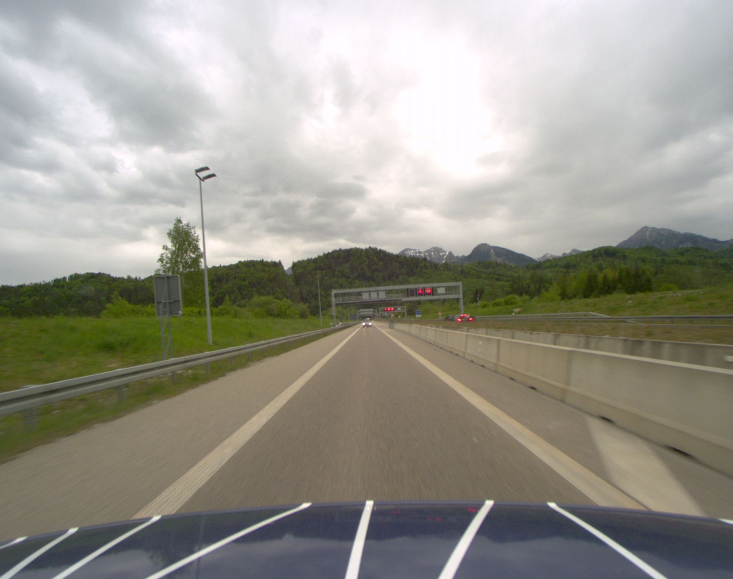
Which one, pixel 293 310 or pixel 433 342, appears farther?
pixel 293 310

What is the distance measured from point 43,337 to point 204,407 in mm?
11012

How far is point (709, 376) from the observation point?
6.36 m

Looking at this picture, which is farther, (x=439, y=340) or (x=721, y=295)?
(x=721, y=295)

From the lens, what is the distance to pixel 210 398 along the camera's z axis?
798 cm

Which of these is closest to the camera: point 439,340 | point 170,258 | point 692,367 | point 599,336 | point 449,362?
point 692,367

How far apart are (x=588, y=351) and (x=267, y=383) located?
30.2ft

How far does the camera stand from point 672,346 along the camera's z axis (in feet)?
24.9

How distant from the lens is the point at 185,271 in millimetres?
37643

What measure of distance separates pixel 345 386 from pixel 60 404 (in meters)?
5.48

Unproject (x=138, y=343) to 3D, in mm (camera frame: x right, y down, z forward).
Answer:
(-10307, 2467, 15973)

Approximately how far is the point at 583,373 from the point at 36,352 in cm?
1574

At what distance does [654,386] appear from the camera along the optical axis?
12.9 feet

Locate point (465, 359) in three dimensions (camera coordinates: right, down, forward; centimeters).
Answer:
(358, 255, 1255)

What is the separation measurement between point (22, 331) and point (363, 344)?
16.4 metres

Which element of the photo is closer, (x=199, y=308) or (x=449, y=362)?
(x=449, y=362)

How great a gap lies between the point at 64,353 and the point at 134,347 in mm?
2921

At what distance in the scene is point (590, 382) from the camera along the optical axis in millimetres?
5207

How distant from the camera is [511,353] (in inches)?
332

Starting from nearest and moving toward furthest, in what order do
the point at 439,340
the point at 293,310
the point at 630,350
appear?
1. the point at 630,350
2. the point at 439,340
3. the point at 293,310

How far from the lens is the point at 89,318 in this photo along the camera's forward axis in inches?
695

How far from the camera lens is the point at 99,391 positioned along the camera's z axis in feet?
20.9

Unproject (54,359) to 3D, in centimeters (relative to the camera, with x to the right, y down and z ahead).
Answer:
(-996, 225, 1128)
